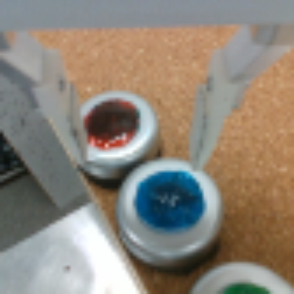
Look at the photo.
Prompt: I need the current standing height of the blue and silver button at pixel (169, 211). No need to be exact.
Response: 0.05m

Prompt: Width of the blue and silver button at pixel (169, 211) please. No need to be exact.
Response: 0.07m

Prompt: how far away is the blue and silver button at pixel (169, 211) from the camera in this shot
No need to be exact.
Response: 0.22m

